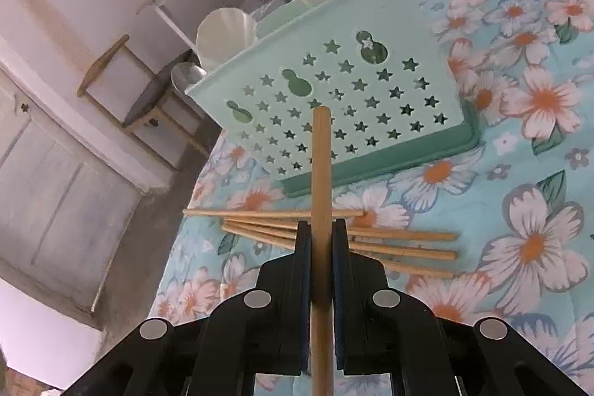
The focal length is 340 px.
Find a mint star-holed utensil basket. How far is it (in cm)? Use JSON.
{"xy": [361, 53], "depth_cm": 20.4}
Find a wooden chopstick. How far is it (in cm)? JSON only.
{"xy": [189, 211], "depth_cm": 37.9}
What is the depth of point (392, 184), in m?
0.252
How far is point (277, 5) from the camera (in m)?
1.209
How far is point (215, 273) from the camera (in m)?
0.298
